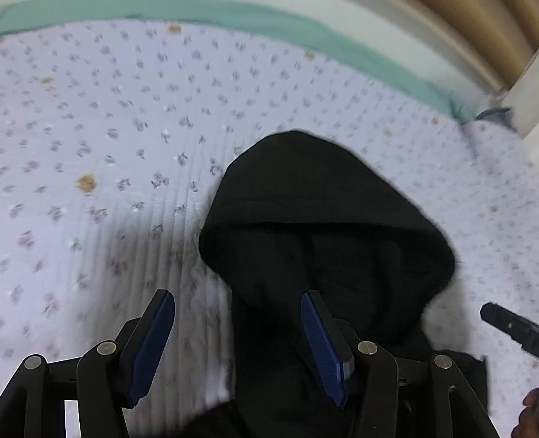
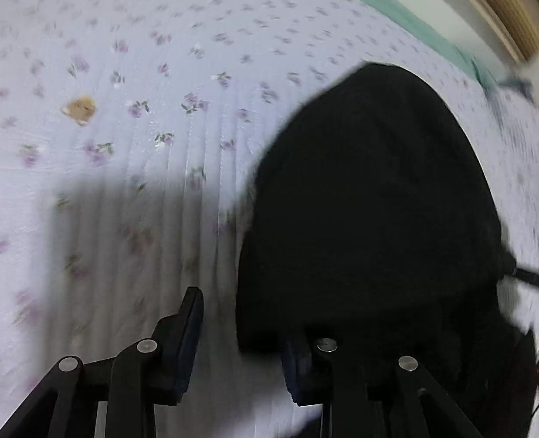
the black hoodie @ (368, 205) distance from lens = 0.148 metres
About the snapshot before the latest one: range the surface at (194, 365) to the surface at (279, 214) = 0.134 metres
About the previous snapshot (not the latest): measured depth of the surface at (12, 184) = 0.180 metres
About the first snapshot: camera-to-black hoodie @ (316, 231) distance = 0.226 metres
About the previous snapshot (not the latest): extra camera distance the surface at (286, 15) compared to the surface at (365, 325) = 0.213 metres
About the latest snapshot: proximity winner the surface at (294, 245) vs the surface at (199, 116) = The surface at (294, 245)
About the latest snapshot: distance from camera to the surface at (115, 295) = 0.111 metres
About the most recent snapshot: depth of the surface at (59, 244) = 0.105 metres
